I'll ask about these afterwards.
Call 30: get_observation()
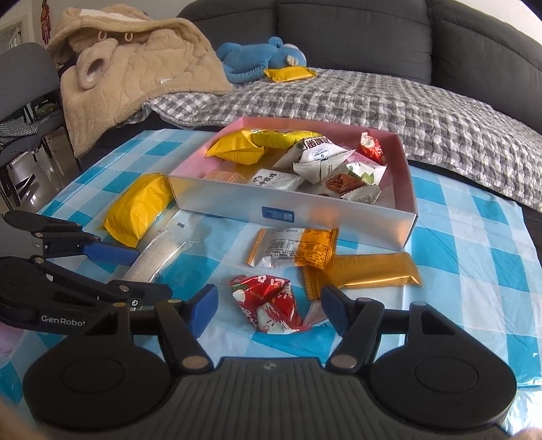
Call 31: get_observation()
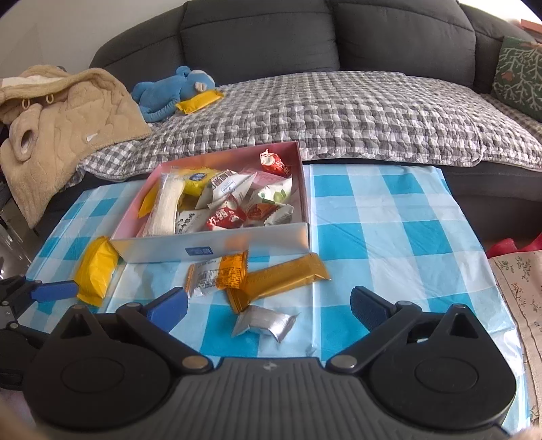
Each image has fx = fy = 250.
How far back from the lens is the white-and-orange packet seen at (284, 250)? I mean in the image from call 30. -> 20.7 centimeters
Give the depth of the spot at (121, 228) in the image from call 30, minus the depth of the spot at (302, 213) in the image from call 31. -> -4.6 centimeters
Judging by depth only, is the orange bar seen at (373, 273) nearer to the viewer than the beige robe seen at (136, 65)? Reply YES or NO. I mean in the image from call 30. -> YES
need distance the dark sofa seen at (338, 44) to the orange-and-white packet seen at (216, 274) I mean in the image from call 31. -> 90.2 centimeters
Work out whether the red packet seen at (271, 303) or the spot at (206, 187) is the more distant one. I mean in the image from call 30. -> the spot at (206, 187)
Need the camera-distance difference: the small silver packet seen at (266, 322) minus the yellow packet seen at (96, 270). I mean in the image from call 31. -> -6.7 centimeters
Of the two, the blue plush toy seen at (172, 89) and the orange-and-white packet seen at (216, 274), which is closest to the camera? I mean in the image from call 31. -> the orange-and-white packet
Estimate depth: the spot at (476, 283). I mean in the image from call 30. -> 17.7 centimeters
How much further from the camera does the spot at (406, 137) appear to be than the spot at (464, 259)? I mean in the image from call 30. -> 13.1 centimeters
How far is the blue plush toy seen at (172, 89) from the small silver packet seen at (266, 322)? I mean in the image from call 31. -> 74.2 centimeters
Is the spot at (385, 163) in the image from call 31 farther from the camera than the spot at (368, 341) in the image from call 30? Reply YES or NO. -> YES
